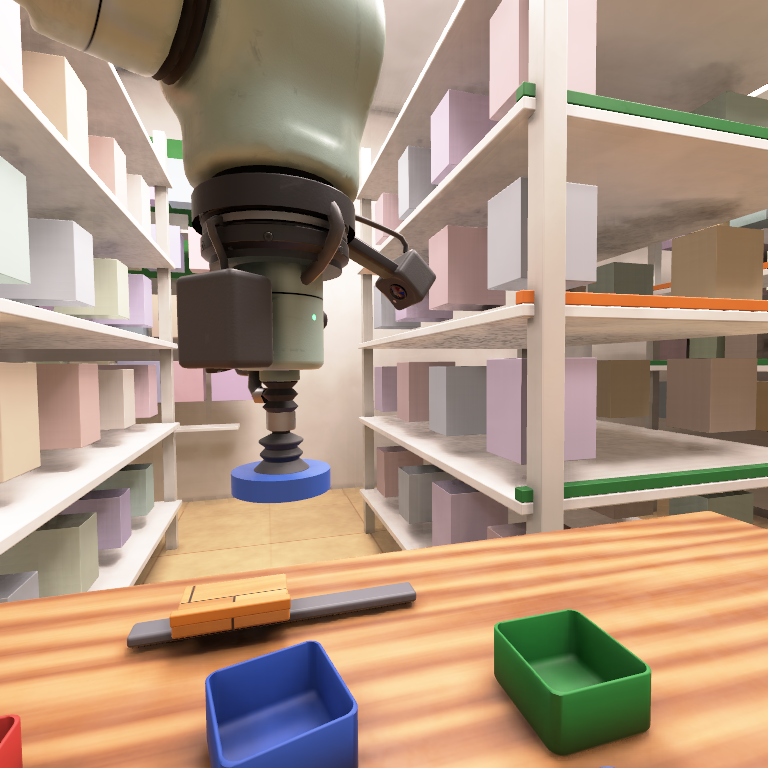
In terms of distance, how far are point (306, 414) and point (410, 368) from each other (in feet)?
6.249

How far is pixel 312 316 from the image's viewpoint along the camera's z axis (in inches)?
7.23

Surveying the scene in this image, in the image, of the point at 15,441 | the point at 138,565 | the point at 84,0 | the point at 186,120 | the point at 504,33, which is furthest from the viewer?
the point at 138,565

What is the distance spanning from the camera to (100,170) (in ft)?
5.457

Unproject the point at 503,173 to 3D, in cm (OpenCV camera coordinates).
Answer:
(34.8, -61.3, 125.1)

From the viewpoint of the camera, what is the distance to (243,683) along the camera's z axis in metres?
0.336

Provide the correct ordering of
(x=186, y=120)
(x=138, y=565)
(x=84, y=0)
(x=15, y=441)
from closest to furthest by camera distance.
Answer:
(x=84, y=0) < (x=186, y=120) < (x=15, y=441) < (x=138, y=565)

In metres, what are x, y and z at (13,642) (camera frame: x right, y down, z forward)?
(-0.379, 0.264, 0.440)

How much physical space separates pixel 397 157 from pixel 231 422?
2313 mm

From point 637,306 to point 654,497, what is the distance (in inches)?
18.77

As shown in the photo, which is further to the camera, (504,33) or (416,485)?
(416,485)

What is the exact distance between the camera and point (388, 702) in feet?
1.170

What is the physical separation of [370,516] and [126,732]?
240.9 cm

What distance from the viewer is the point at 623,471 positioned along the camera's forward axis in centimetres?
125.2

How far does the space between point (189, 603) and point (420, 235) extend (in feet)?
5.515

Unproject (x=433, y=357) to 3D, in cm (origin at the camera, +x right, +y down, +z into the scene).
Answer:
(44.3, -23.7, 384.5)

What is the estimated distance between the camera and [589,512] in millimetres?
2211

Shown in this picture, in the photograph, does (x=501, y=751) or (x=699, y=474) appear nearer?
(x=501, y=751)

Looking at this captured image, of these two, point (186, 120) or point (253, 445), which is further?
point (253, 445)

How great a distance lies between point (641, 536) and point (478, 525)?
825mm

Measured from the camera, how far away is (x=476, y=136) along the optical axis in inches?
56.15

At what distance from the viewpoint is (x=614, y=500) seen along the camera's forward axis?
1.042 meters

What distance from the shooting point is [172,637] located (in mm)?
406
